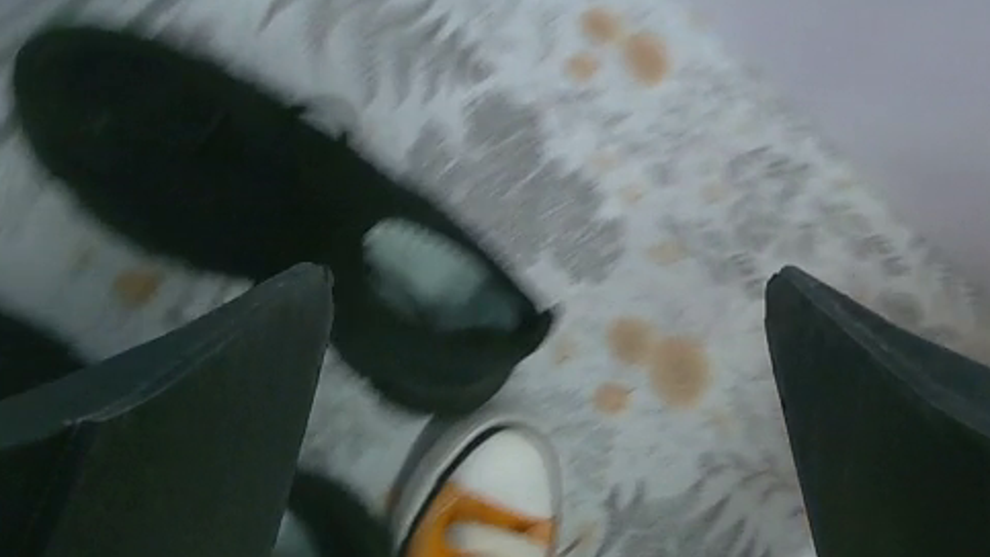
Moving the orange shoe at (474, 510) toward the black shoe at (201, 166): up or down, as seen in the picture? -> Up
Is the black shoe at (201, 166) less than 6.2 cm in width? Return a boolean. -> False
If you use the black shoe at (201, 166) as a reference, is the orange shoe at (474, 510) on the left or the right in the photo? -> Right
